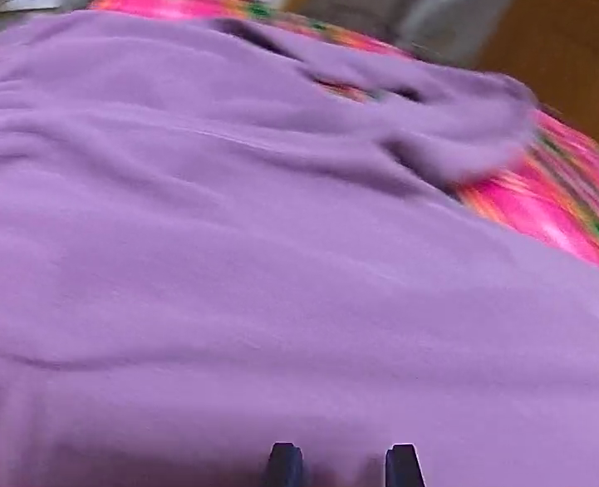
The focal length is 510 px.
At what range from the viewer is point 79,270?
6.02 inches

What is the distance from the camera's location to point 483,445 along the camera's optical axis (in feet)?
0.521

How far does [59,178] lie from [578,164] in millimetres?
561

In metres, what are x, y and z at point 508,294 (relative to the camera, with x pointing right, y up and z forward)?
(0.098, -0.022, 0.228)

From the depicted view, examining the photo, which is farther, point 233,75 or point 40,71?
point 233,75

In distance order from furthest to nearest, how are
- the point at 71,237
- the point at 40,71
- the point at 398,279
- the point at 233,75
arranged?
the point at 233,75, the point at 40,71, the point at 398,279, the point at 71,237

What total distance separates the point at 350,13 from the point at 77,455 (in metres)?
2.021

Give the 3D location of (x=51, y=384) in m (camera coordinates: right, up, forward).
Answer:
(-0.068, -0.035, 0.124)

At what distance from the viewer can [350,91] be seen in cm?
40.9

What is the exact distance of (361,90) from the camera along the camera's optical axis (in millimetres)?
415

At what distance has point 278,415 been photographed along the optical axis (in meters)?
0.141

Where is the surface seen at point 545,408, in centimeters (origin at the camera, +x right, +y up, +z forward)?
(9.8, -6.4, 18.1)

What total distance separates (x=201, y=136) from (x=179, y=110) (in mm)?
31

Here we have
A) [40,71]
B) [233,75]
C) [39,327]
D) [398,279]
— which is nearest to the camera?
[39,327]

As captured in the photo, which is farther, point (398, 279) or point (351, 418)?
point (398, 279)

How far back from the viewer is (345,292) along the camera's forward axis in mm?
192

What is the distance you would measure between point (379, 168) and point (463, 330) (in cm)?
9.5

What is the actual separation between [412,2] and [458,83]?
167.6cm

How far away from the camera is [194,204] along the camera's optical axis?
0.656 feet

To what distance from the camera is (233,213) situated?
20.6 centimetres

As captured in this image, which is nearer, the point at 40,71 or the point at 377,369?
the point at 377,369

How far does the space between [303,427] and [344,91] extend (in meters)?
0.321

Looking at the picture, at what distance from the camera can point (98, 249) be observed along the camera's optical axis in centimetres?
16.3
